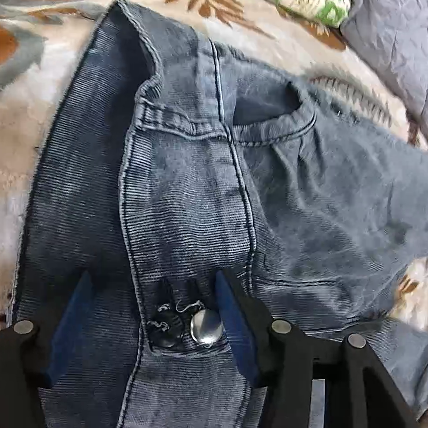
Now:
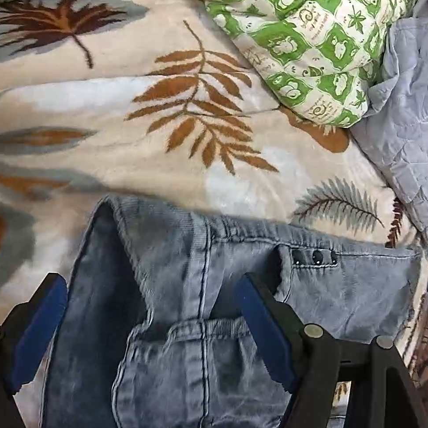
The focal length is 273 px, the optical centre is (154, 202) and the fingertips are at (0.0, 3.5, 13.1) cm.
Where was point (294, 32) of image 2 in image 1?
out of view
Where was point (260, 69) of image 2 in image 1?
out of view
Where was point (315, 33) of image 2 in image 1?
out of view
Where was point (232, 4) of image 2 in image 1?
out of view
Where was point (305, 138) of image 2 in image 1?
[299, 28]
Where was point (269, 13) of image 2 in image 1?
out of view
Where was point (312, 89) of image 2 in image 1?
out of view
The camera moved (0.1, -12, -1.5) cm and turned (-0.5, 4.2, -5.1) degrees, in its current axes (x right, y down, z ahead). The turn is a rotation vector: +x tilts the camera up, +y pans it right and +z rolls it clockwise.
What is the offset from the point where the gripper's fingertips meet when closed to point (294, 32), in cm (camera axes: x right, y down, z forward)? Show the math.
Same point in image 1: out of view, so can't triangulate
Estimated depth ≈ 17.9 cm
Right of the camera ≈ 12.2 cm
Down from the camera ≈ -14.8 cm
From the fingertips = (right, down, depth) − fingertips = (12.2, -14.8, 17.9) − (0.0, 3.5, 13.1) = (12.2, -18.3, 4.8) cm
Would closing now pinch that exact spot? no
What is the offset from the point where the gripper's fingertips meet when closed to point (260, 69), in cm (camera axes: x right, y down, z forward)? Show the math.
Same point in image 1: out of view, so can't triangulate
Estimated depth ≈ 22.7 cm
Right of the camera ≈ 10.3 cm
Down from the camera ≈ -12.9 cm
From the fingertips = (right, down, depth) − fingertips = (10.3, -12.9, 22.7) − (0.0, 3.5, 13.1) = (10.3, -16.4, 9.6) cm
Would closing now pinch that exact spot? no
